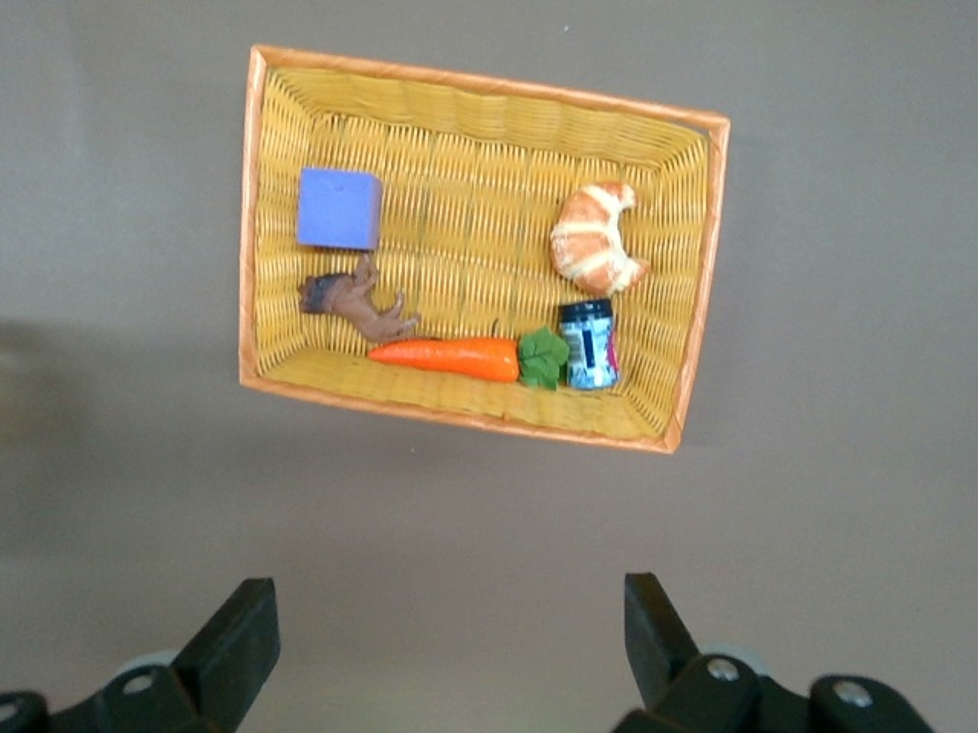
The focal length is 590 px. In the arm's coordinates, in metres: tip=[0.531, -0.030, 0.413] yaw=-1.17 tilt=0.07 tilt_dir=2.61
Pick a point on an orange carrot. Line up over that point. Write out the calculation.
Orange carrot: at (486, 358)
Where the gripper would land: (499, 369)
Offset right in the picture ≈ -0.012 m
Offset up in the picture ≈ 0.010 m
Picture right, in the arm's axes = (cos(yaw), sin(yaw)) = (cos(-1.17), sin(-1.17)) = (0.390, -0.921)
Picture up, in the arm's axes = (-sin(yaw), cos(yaw)) = (0.921, 0.390)
Move = offset right × picture right + offset up × picture up = -0.012 × (0.390, -0.921) + 0.010 × (0.921, 0.390) = (0.005, 0.015) m
Target = tip + move = (0.531, -0.030) + (0.005, 0.015) = (0.536, -0.015) m
Length of the move = √(0.005² + 0.015²) = 0.016 m
Lined up before moving (within 0.02 m)? 0.016 < 0.02, so yes
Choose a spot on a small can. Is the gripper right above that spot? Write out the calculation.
Small can: at (586, 321)
Where the gripper would land: (499, 369)
Offset right in the picture ≈ 0.076 m
Offset up in the picture ≈ 0.044 m
Picture right, in the arm's axes = (cos(yaw), sin(yaw)) = (cos(-1.17), sin(-1.17)) = (0.390, -0.921)
Picture up, in the arm's axes = (-sin(yaw), cos(yaw)) = (0.921, 0.390)
Move = offset right × picture right + offset up × picture up = 0.076 × (0.390, -0.921) + 0.044 × (0.921, 0.390) = (0.070, -0.053) m
Target = tip + move = (0.531, -0.030) + (0.070, -0.053) = (0.601, -0.083) m
Length of the move = √(0.070² + (-0.053)²) = 0.088 m
Lined up (within 0.02 m)? 0.088 ≥ 0.02, so no
